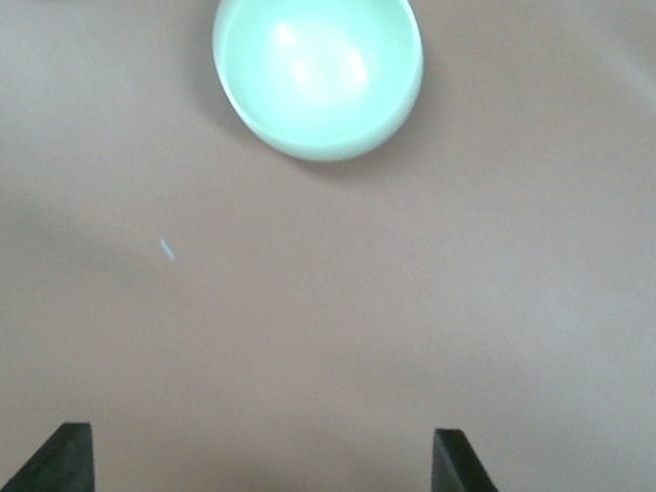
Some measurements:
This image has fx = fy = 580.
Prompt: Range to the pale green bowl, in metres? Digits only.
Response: 0.423

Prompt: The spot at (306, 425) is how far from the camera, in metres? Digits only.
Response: 0.443

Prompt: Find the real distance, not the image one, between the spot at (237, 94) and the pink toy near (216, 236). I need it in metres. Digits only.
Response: can't see any pink toy

